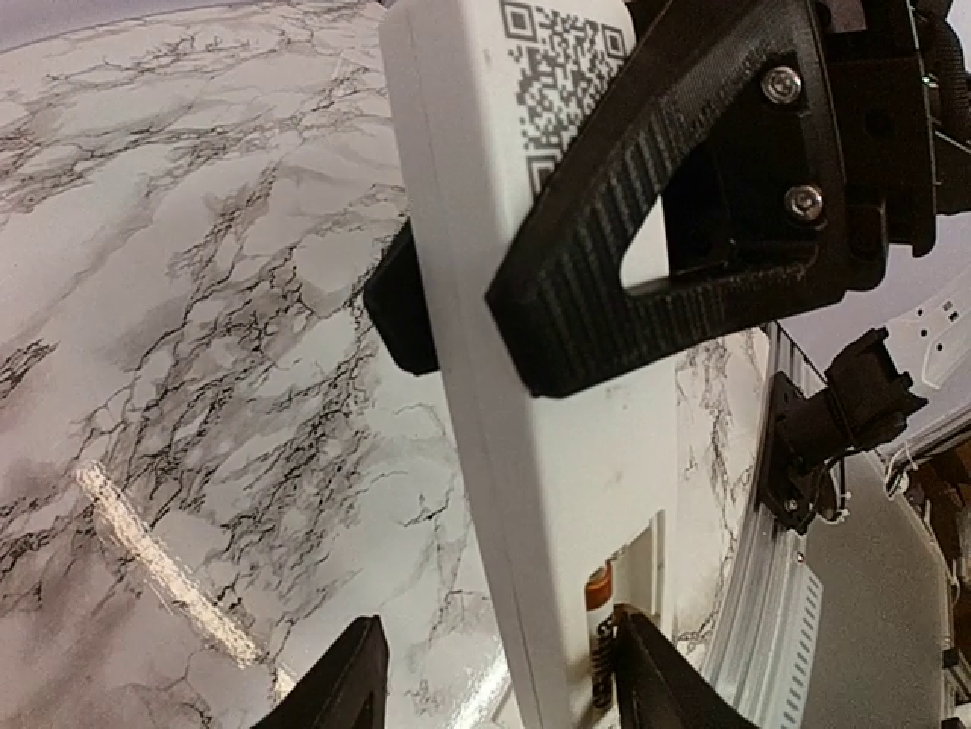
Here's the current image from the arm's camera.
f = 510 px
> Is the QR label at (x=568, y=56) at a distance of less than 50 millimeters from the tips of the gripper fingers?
no
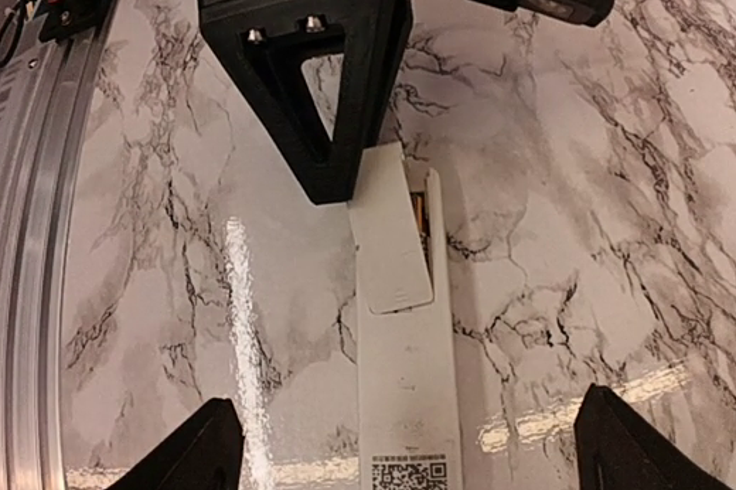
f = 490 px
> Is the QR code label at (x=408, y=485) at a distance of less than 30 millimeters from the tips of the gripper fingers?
no
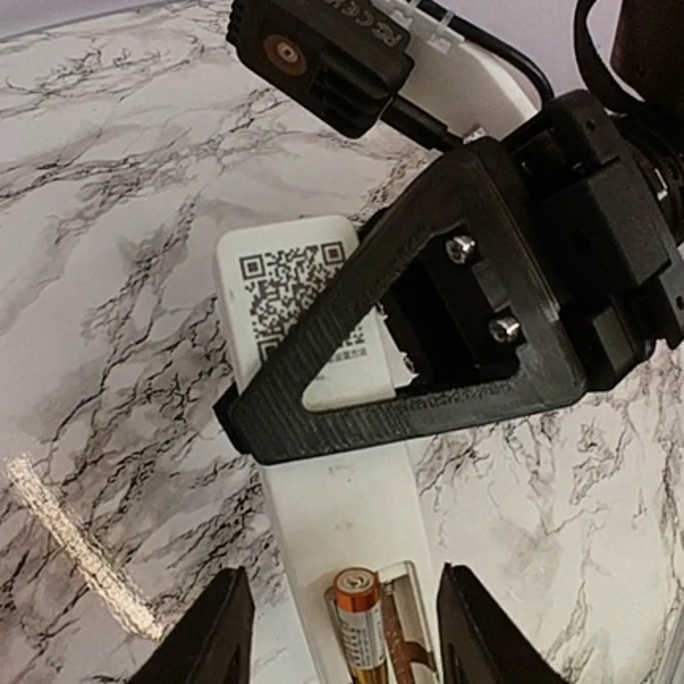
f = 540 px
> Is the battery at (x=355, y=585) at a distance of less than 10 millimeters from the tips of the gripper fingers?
no
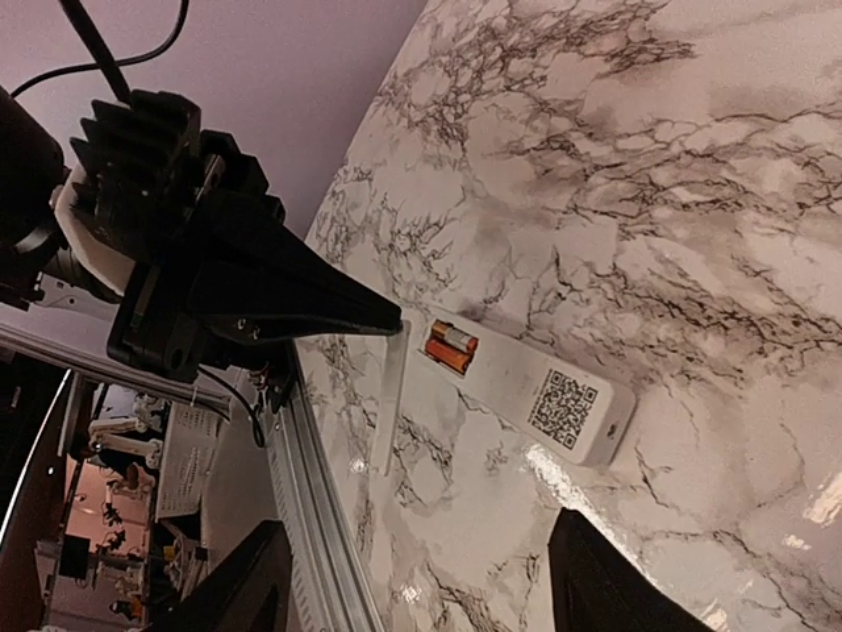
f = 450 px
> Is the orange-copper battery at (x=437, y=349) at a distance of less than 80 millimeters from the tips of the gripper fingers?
no
